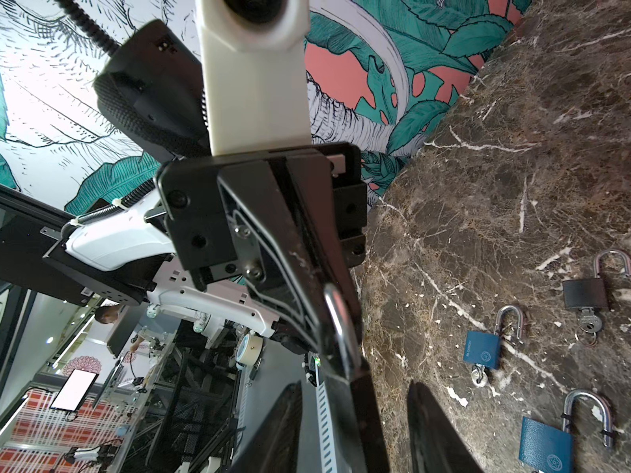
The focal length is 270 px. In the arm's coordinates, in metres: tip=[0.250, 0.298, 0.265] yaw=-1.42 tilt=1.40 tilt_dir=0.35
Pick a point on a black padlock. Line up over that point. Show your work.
Black padlock: pixel (585, 295)
Where the gripper would land: below the image
Error right in the image ≈ 0.078 m
Error up in the image ≈ 0.121 m
Image right, in the arm's axes = (cos(yaw), sin(yaw)) = (cos(-1.42), sin(-1.42)) = (0.150, -0.989)
Image up, in the arm's axes = (-sin(yaw), cos(yaw)) = (0.989, 0.150)
Move = error right * image right + error up * image up = 0.078 * (0.150, -0.989) + 0.121 * (0.989, 0.150) = (0.131, -0.059) m
Goal = tip + move = (0.250, 0.298) + (0.131, -0.059) = (0.381, 0.239) m
Distance to move = sqrt(0.131^2 + (-0.059)^2) = 0.144 m
Lined up already (within 0.02 m)? 0.144 >= 0.02, so no
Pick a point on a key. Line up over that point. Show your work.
Key: pixel (588, 325)
Where the gripper would land: below the image
Error right in the image ≈ 0.065 m
Error up in the image ≈ 0.100 m
Image right, in the arm's axes = (cos(yaw), sin(yaw)) = (cos(-1.42), sin(-1.42)) = (0.150, -0.989)
Image up, in the arm's axes = (-sin(yaw), cos(yaw)) = (0.989, 0.150)
Move = error right * image right + error up * image up = 0.065 * (0.150, -0.989) + 0.100 * (0.989, 0.150) = (0.109, -0.049) m
Goal = tip + move = (0.250, 0.298) + (0.109, -0.049) = (0.359, 0.249) m
Distance to move = sqrt(0.109^2 + (-0.049)^2) = 0.120 m
Lined up already (within 0.02 m)? 0.120 >= 0.02, so no
